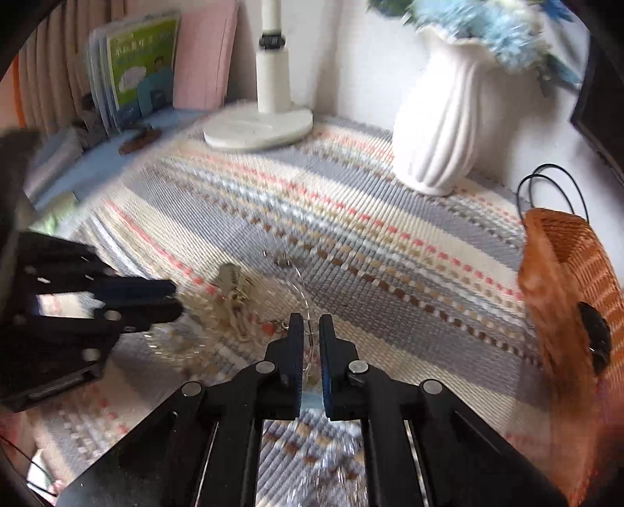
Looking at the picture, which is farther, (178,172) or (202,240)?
(178,172)

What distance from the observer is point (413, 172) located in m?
0.22

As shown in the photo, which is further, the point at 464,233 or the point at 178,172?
the point at 178,172

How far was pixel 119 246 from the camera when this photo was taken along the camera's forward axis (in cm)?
17.7

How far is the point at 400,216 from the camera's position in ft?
0.69

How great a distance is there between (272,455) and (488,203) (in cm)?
33.1

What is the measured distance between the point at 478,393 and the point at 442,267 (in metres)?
0.11

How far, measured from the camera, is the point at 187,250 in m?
0.18

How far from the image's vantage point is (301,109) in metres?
0.32

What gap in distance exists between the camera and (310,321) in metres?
0.15

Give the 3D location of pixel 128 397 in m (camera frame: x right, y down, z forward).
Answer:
(-0.123, 0.093, 0.106)

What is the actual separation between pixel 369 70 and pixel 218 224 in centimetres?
30.6

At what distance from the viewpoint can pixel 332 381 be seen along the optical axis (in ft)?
0.24

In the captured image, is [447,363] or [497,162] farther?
[497,162]

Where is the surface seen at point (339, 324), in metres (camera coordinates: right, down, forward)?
(0.018, 0.042, 0.150)

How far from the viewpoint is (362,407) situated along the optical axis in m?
0.07

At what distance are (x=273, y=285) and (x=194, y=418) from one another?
0.12m
